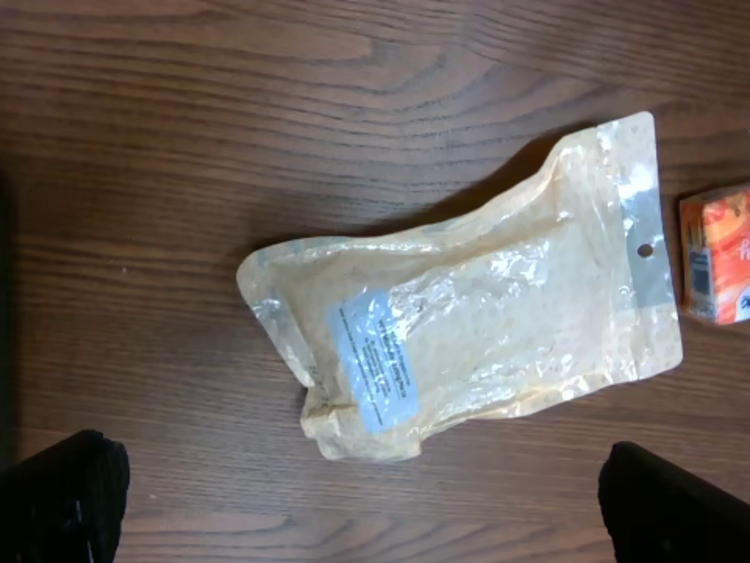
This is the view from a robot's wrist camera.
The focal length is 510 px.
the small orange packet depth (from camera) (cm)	28
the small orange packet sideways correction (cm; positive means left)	-21
